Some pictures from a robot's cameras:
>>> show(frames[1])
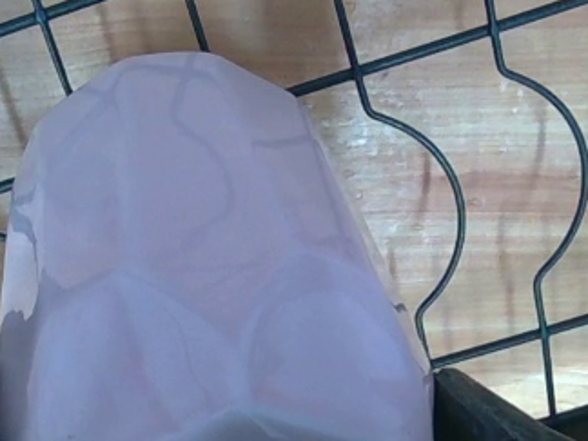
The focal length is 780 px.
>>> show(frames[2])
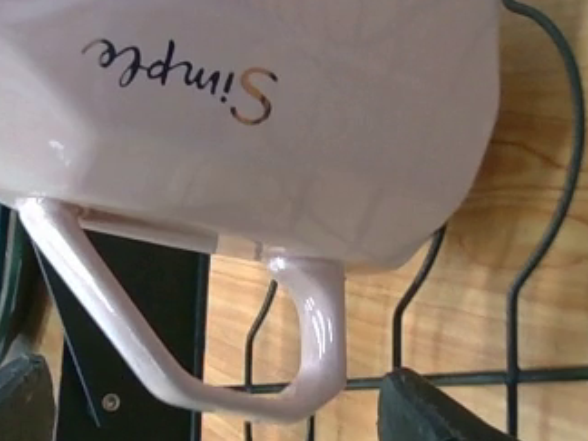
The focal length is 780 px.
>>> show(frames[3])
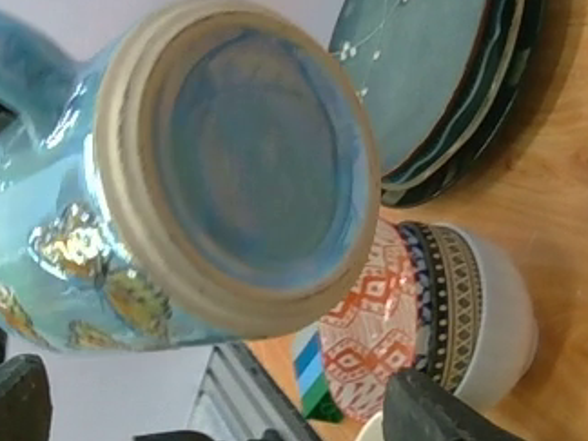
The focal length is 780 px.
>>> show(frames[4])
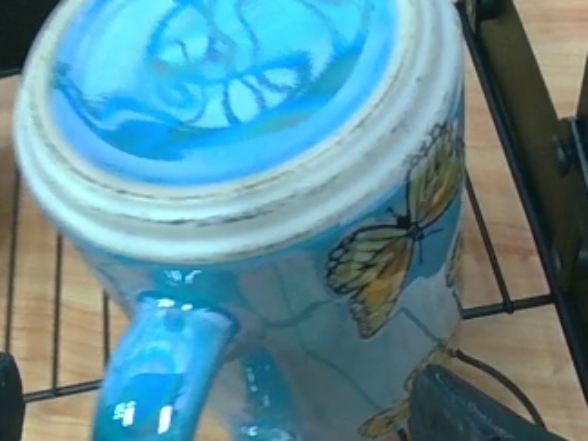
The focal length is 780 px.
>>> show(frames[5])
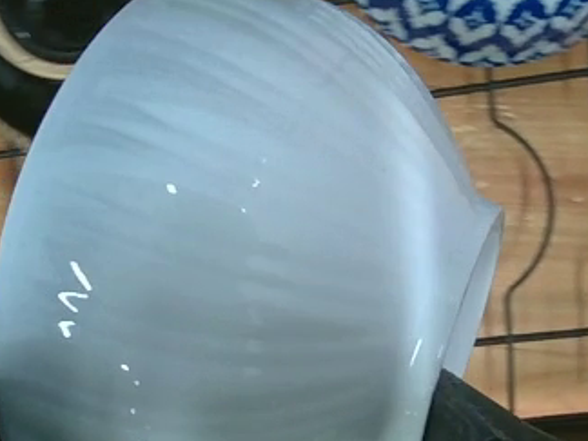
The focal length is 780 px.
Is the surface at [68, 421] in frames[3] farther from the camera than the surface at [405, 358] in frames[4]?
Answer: Yes.
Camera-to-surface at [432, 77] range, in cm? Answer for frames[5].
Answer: 30.5
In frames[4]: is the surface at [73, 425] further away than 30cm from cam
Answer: No.
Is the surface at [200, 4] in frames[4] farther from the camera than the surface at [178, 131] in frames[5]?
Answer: Yes.
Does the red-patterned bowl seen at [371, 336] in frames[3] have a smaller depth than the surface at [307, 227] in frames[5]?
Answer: No.
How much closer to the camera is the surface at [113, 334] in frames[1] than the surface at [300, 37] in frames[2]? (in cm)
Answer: 2.8
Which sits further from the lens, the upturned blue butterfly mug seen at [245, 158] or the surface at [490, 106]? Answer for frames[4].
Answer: surface at [490, 106]
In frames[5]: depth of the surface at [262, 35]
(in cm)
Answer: 12.5
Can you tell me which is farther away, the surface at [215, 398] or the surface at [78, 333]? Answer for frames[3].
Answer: surface at [215, 398]
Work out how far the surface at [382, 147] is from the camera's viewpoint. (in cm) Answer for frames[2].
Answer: 14.9
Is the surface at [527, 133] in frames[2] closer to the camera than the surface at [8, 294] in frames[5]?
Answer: No.
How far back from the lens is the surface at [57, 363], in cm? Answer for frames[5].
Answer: 11.3
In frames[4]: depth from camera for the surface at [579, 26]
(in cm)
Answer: 31.4
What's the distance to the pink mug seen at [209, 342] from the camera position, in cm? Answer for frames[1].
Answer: 10.7
